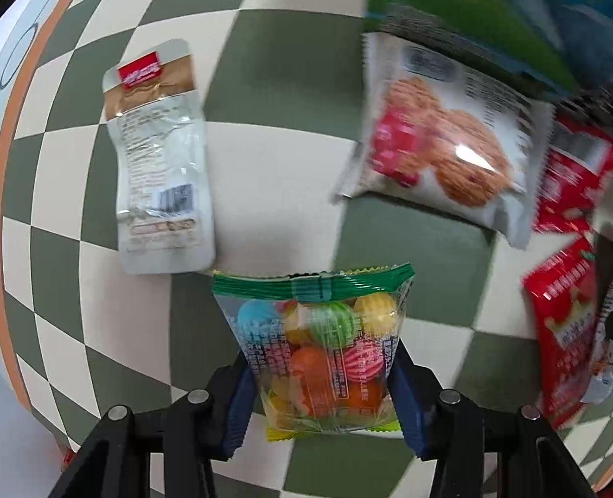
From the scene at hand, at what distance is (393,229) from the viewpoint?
0.119 meters

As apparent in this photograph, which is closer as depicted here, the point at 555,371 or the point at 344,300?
the point at 344,300

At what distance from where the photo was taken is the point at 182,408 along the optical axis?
6.6 cm

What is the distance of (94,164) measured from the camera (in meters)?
0.129

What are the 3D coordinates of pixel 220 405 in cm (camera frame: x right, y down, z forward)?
(-2.6, 4.6, 7.2)

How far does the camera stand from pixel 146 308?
0.436ft

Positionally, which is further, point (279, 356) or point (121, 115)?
point (121, 115)

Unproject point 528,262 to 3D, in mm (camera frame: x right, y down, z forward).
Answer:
(113, 5, 113)

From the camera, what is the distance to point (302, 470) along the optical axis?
136 mm

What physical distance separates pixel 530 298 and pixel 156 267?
19.4cm

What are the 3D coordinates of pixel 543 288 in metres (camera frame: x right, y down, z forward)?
(0.125, 0.019, 0.110)

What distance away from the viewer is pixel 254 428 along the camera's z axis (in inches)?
5.36

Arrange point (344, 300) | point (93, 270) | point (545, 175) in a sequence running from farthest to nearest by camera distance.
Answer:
point (93, 270), point (545, 175), point (344, 300)

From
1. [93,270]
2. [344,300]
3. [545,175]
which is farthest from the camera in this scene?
[93,270]

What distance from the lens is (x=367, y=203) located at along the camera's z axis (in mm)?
119

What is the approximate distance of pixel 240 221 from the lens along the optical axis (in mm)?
124

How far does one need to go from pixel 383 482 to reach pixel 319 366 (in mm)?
134

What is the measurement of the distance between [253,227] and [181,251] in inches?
1.49

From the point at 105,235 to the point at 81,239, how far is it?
25 millimetres

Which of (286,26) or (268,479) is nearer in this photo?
(286,26)

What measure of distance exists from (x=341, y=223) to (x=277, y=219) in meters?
0.027

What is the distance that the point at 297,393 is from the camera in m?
0.088

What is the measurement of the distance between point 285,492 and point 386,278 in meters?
0.172
